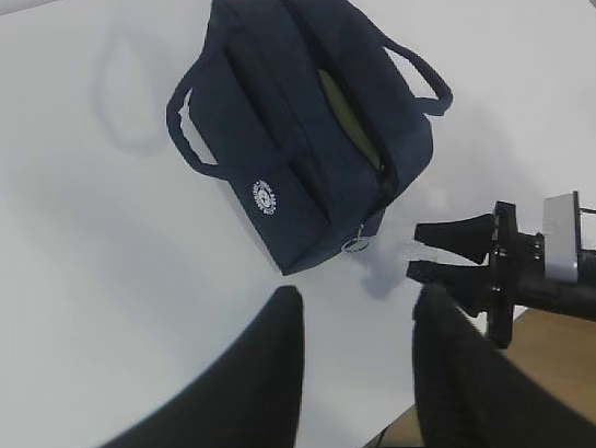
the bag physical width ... 215 mm
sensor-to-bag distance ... 445 mm
